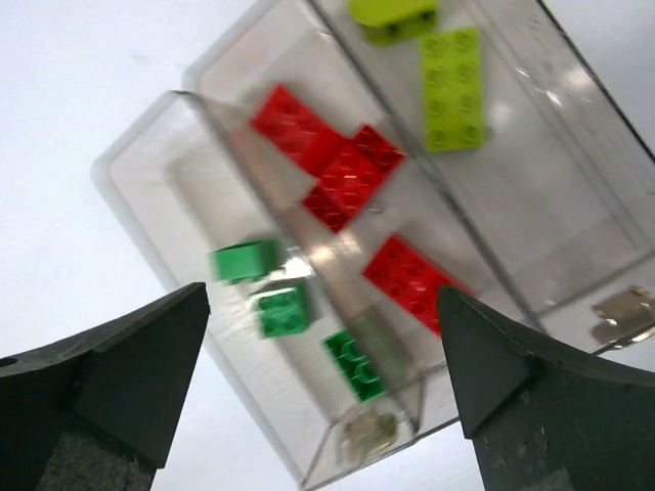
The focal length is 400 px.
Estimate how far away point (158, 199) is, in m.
0.30
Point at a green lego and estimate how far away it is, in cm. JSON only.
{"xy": [448, 53], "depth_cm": 21.6}
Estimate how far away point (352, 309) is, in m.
0.23
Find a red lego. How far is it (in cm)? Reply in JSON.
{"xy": [285, 122], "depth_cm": 24.7}
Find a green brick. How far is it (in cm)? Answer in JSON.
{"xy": [237, 263], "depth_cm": 25.0}
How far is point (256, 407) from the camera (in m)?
0.30
